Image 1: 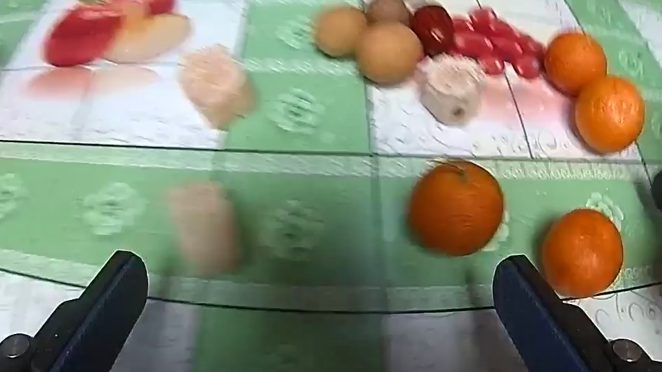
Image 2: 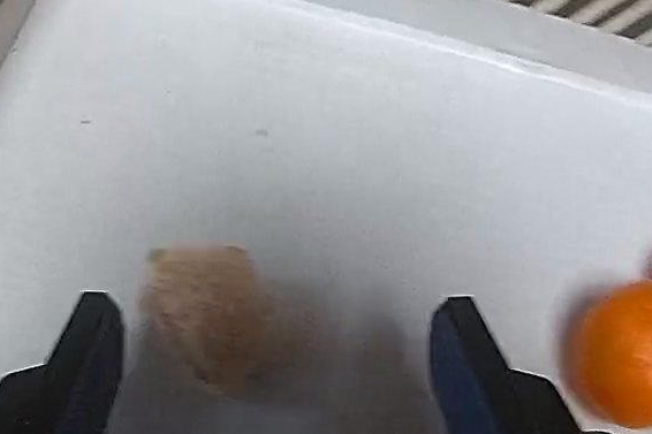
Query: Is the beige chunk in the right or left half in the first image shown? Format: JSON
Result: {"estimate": "left"}
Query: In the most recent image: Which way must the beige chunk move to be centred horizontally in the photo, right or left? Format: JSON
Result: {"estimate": "right"}
